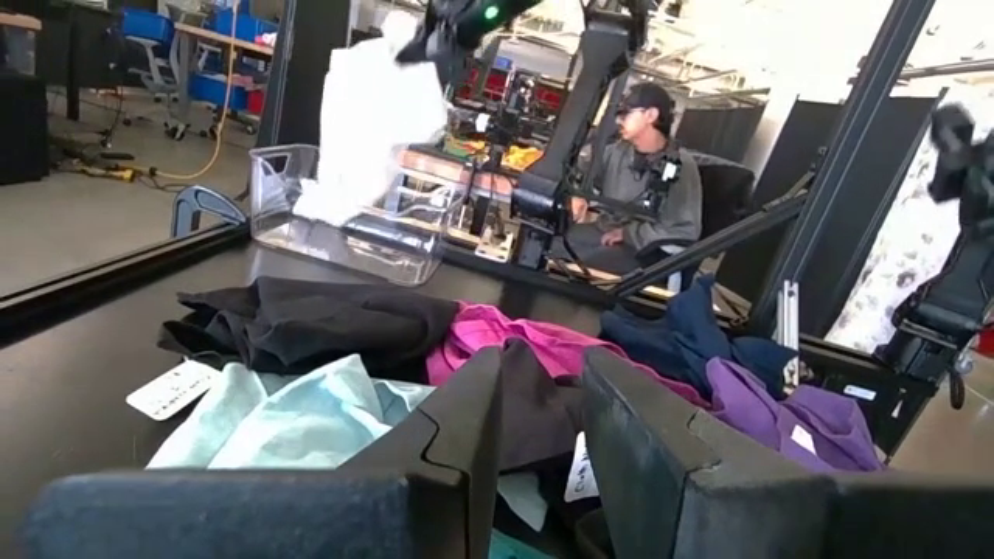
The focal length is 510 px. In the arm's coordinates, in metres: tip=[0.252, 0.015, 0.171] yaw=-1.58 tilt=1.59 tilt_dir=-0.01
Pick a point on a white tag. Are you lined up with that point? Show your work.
White tag: at (581, 483)
Where the gripper would land if lowered vertically: below the image
Offset right in the image ≈ 0.078 m
Offset up in the image ≈ 0.157 m
Image right, in the arm's axes = (cos(yaw), sin(yaw)) = (cos(-1.58), sin(-1.58)) = (-0.009, -1.000)
Image up, in the arm's axes = (-sin(yaw), cos(yaw)) = (1.000, -0.009)
Move = offset right × image right + offset up × image up = 0.078 × (-0.009, -1.000) + 0.157 × (1.000, -0.009) = (0.156, -0.079) m
Target = tip + move = (0.252, 0.015) + (0.156, -0.079) = (0.408, -0.064) m
Distance to move = √(0.156² + (-0.079)²) = 0.175 m
Lined up (within 0.02 m)? 0.175 ≥ 0.02, so no
